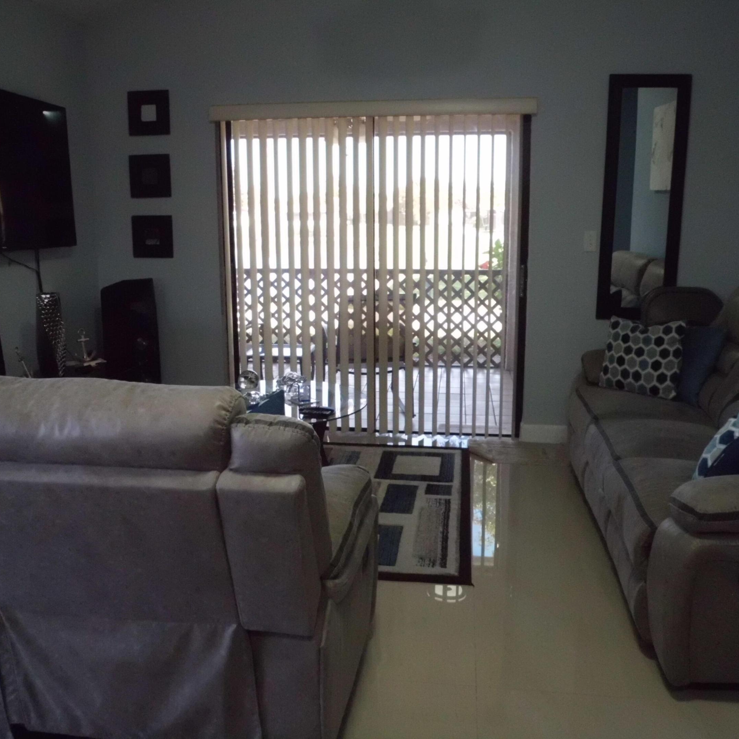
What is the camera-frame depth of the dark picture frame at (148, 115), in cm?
438.9
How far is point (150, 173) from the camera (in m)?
4.45
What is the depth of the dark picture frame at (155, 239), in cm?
453.5
